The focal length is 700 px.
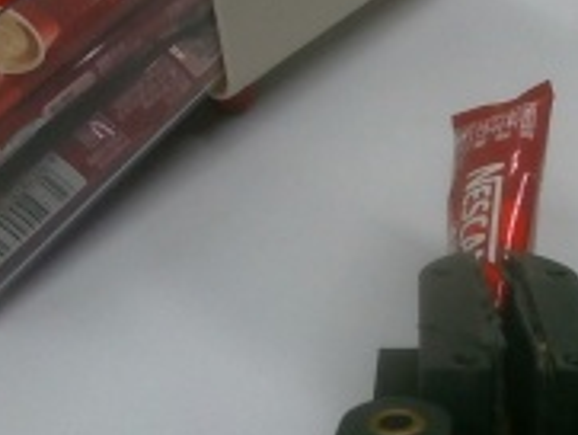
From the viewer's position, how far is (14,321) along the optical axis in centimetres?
19.7

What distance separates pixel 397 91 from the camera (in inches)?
10.11

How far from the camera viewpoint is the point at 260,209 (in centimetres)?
21.8

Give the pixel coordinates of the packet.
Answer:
[496,180]

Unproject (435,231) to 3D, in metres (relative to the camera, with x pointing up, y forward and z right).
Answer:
(-0.004, 0.205, 0.044)

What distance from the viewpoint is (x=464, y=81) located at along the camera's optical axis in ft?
0.848

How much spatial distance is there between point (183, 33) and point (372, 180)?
0.070m

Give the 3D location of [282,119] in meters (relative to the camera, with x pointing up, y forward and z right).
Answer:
(0.034, 0.249, -0.001)

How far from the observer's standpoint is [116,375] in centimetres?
18.1

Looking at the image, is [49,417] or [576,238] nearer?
[49,417]

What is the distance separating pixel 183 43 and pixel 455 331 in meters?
0.148

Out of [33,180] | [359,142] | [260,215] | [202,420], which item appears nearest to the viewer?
[202,420]

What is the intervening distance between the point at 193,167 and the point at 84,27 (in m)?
0.061

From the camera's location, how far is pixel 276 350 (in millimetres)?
181

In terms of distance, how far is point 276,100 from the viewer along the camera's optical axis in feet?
0.843

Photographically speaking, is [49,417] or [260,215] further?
[260,215]

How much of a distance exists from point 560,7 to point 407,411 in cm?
27.1

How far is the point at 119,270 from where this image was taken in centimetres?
20.6
